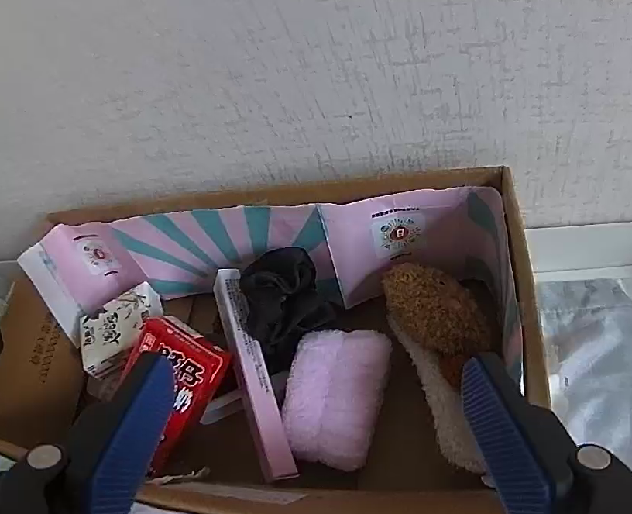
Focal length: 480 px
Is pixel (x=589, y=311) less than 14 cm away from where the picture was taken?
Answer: no
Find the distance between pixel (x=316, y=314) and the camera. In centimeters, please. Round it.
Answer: 25 cm
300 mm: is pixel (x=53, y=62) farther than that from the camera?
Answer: no
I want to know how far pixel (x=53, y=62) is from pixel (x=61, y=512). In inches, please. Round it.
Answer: 9 in
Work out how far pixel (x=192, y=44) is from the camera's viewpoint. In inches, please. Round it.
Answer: 8 in
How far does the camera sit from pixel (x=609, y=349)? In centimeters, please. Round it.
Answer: 23 cm
